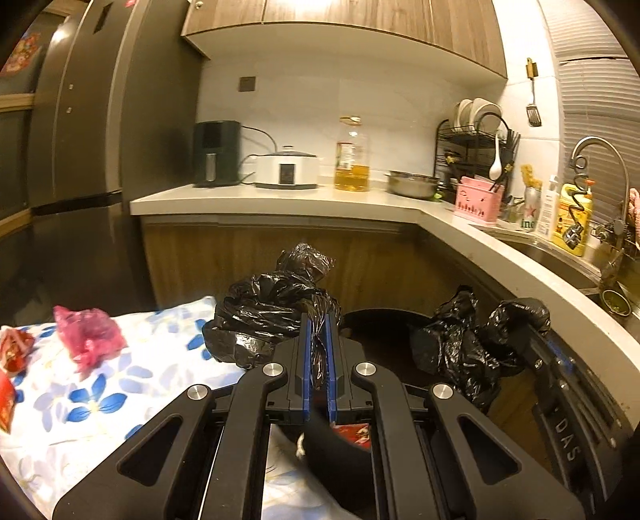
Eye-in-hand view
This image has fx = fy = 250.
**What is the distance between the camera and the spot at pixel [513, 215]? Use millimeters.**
828 millimeters

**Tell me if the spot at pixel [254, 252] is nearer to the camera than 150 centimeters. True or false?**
true

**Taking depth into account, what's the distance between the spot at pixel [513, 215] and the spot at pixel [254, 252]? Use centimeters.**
107.9 centimeters

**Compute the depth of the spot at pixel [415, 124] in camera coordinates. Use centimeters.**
112.6 centimeters

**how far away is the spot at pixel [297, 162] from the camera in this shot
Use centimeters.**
90.2 centimeters

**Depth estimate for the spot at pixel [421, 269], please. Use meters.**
0.750 meters

